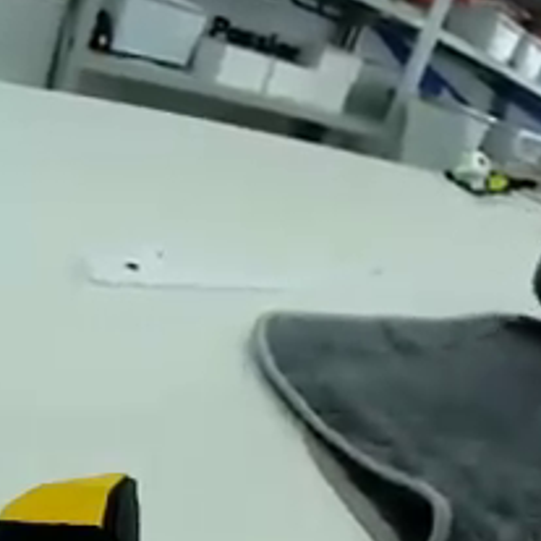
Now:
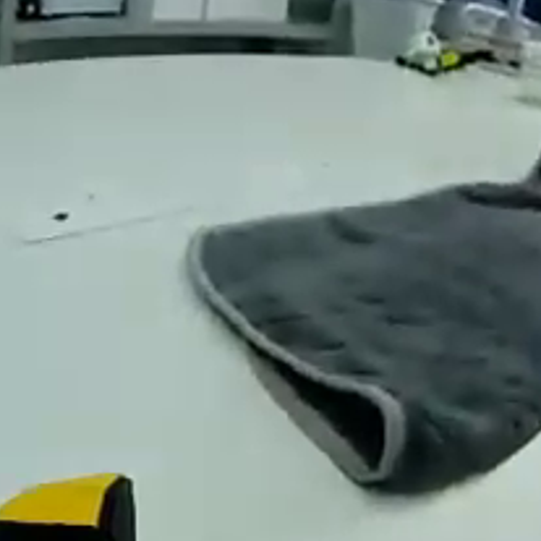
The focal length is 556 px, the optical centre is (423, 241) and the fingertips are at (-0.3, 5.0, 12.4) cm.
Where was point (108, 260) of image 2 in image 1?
[173, 319]
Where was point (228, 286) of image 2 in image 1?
[291, 370]
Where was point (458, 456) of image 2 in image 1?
out of view
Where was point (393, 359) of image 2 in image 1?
[435, 462]
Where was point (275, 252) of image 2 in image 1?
[334, 346]
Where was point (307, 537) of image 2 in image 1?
out of view
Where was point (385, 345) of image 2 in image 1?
[429, 448]
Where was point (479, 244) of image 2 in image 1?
[515, 373]
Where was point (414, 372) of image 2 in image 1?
[454, 476]
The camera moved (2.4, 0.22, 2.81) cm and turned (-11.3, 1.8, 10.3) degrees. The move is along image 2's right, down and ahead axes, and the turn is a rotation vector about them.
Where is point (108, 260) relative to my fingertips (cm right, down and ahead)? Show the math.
Match in image 1: (173, 319)
Lens distortion: too large to triangulate
Estimated depth: about 26.0 cm
Right of the camera: about -16.7 cm
Down from the camera: about 1.0 cm
From the fingertips = (right, down, depth) - fingertips = (-16.7, 1.0, 26.0) - (-0.3, 5.0, 12.4) = (-16.4, -4.0, 13.6) cm
Between the fingers? no
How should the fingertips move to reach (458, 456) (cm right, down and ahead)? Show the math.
Match in image 1: out of view, so can't triangulate
Estimated depth: about 18.2 cm
Right of the camera: about 1.2 cm
Down from the camera: about 7.4 cm
From the fingertips = (right, down, depth) - fingertips = (1.2, 7.4, 18.2) - (-0.3, 5.0, 12.4) = (1.5, 2.4, 5.8) cm
Between the fingers? no
